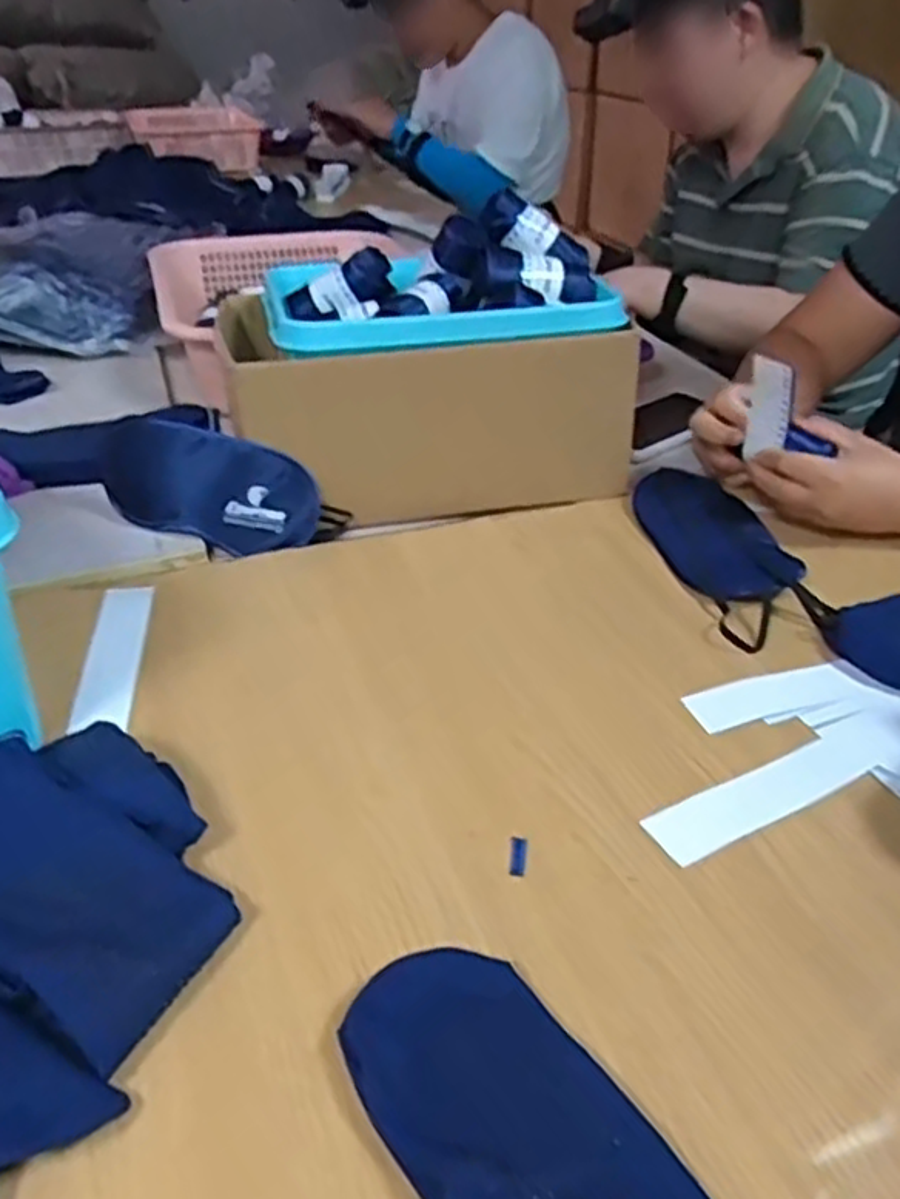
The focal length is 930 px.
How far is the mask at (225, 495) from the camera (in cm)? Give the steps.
Endpoints: (104, 455), (318, 523)
Real size ≈ 17.5 cm
Size in pixels = √((318 − 104)² + (523 − 455)²) = 225 px
Distance = focal length × real size / size in pixels = 930 × 17.5 / 225 = 72.3 cm
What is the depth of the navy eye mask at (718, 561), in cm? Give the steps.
Endpoints: (635, 484), (768, 622)
Real size ≈ 14.8 cm
Size in pixels = √((768 − 635)² + (622 − 484)²) = 192 px
Distance = focal length × real size / size in pixels = 930 × 14.8 / 192 = 71.7 cm
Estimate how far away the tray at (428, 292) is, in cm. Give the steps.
Endpoints: (268, 325), (617, 292)
Real size ≈ 28.6 cm
Size in pixels = √((617 − 268)² + (325 − 292)²) = 351 px
Distance = focal length × real size / size in pixels = 930 × 28.6 / 351 = 75.8 cm
